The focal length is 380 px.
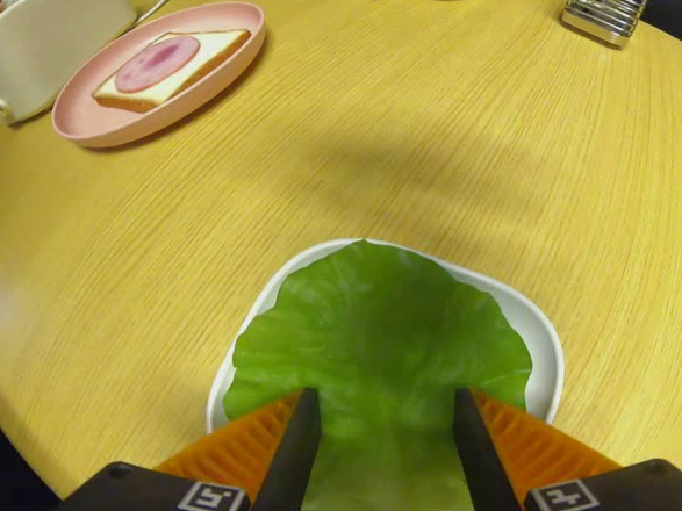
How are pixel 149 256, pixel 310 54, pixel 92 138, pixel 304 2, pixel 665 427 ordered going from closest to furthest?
pixel 665 427
pixel 149 256
pixel 92 138
pixel 310 54
pixel 304 2

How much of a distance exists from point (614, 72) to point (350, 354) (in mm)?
335

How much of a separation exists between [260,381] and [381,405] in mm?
51

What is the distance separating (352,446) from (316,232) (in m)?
0.123

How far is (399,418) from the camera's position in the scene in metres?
0.136

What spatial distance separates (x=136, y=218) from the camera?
0.756ft

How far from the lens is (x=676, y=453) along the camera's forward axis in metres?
0.111

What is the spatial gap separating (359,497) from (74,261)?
245 millimetres

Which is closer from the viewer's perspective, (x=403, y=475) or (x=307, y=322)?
(x=403, y=475)

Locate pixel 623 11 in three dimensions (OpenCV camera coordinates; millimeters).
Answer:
(256, -273, 209)

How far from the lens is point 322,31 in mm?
296

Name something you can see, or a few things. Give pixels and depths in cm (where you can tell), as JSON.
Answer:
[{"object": "white tray", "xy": [547, 345], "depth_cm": 15.0}, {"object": "pink plate", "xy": [103, 122], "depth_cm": 26.6}, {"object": "broad green lettuce leaf", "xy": [385, 330], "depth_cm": 15.1}, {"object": "cream toaster", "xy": [40, 41]}]

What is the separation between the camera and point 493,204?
19.2 centimetres

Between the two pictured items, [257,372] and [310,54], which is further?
[310,54]

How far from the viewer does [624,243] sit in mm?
168

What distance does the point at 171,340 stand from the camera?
0.624 feet

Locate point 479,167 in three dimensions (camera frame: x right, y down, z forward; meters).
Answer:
(0.078, -0.058, 0.204)

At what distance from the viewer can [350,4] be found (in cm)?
31.9
